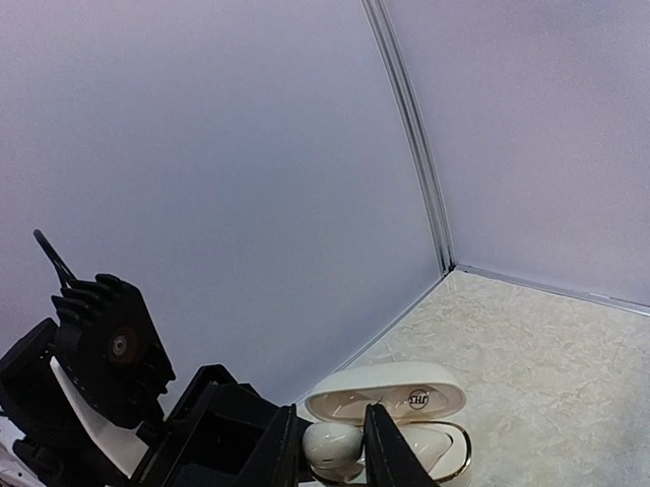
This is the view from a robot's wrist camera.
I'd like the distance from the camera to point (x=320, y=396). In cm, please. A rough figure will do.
11
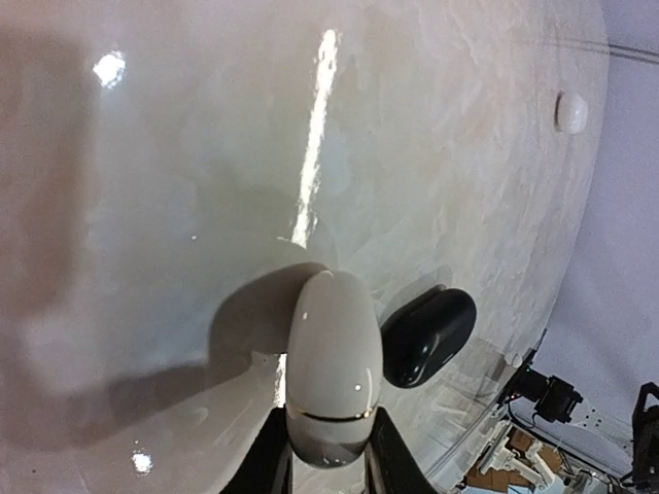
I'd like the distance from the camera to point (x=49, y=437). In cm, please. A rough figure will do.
6
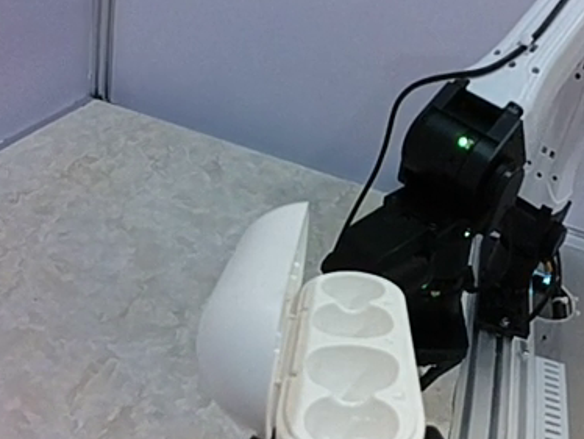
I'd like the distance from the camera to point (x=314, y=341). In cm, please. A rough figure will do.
9
